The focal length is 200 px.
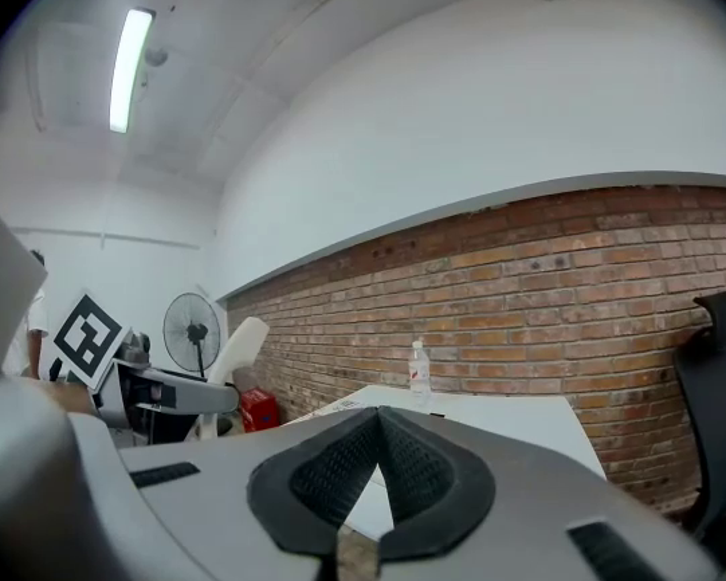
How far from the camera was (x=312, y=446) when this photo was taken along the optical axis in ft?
0.21

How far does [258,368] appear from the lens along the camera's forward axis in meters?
1.73

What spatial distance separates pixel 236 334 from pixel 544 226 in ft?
2.86

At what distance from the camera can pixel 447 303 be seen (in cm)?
73.6

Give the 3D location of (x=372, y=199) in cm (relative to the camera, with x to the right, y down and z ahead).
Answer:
(3.6, -38.7, 82.8)

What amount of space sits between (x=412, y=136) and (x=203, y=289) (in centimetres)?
287.1

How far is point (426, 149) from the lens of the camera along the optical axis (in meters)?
0.69

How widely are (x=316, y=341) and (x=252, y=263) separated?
2.859 feet

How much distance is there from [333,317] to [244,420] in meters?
1.25

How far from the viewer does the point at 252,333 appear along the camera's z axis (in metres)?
0.21

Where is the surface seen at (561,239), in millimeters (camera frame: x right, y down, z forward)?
(655, -187, 497)

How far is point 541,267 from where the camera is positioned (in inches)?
21.20

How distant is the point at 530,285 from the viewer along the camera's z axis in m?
0.56

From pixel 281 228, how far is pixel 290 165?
0.49 meters

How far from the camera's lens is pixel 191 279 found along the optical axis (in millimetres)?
2249

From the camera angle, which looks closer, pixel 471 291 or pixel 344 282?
pixel 471 291

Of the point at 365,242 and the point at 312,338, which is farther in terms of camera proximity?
the point at 312,338

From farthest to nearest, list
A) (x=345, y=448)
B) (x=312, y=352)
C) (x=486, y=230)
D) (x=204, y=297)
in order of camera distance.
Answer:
(x=204, y=297) > (x=312, y=352) > (x=486, y=230) > (x=345, y=448)

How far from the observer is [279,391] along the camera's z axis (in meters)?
1.47

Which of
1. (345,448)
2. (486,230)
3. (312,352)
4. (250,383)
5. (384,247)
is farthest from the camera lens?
(250,383)

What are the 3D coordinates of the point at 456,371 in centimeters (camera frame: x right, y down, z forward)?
(35.5, 30.3, 68.4)

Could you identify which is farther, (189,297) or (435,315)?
(189,297)

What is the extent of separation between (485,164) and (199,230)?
3275 millimetres
